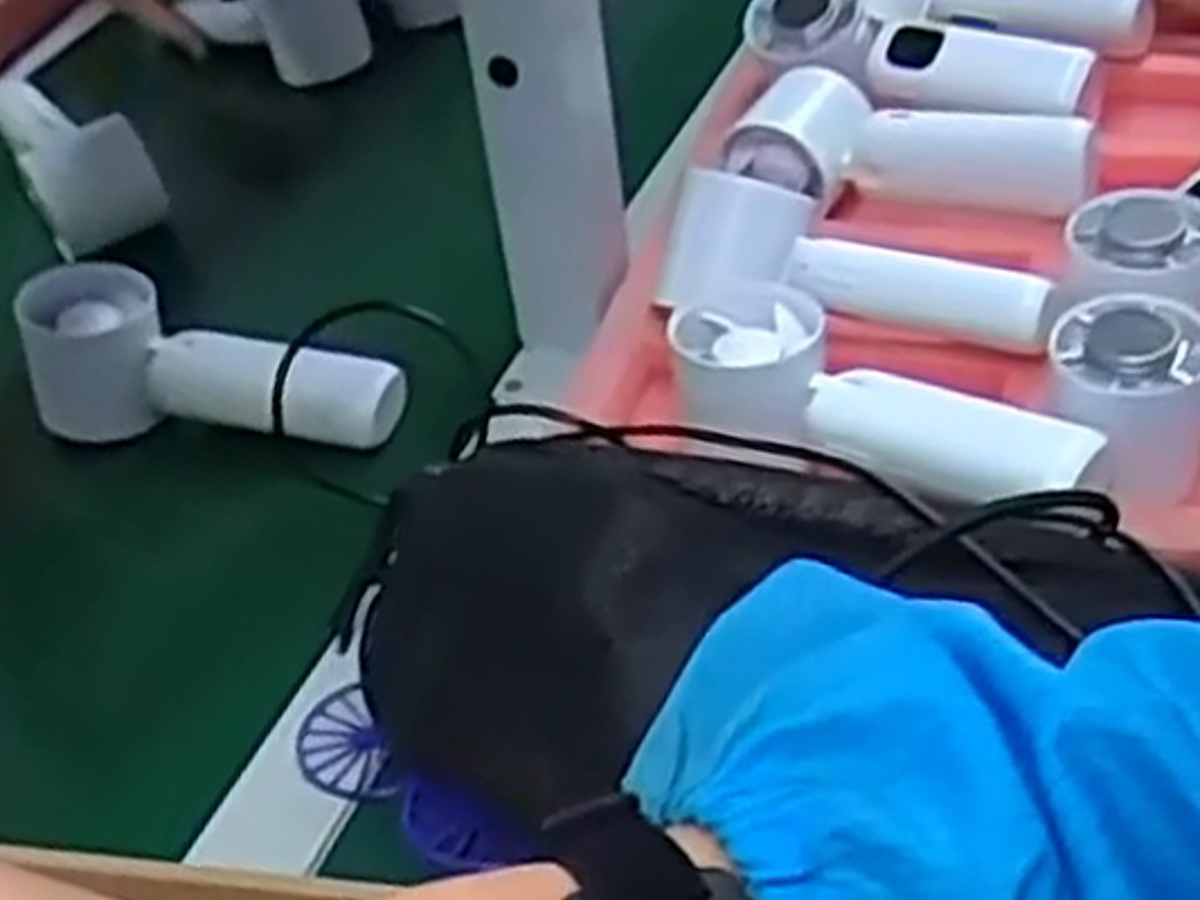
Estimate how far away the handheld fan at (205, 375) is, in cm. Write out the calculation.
Endpoints: (24, 362), (403, 372)
Physical size ≈ 15.2 cm
Size in the image = sqrt((403 - 24)^2 + (372 - 362)^2) = 379 px
Focal length ≈ 1650 px
Depth = focal length * physical size / size in the image = 1650 * 15.2 / 379 = 66.2 cm
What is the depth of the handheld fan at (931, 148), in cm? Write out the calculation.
Endpoints: (736, 120), (1090, 189)
Physical size ≈ 15.3 cm
Size in the image = sqrt((1090 - 736)^2 + (189 - 120)^2) = 361 px
Depth = focal length * physical size / size in the image = 1650 * 15.3 / 361 = 69.9 cm
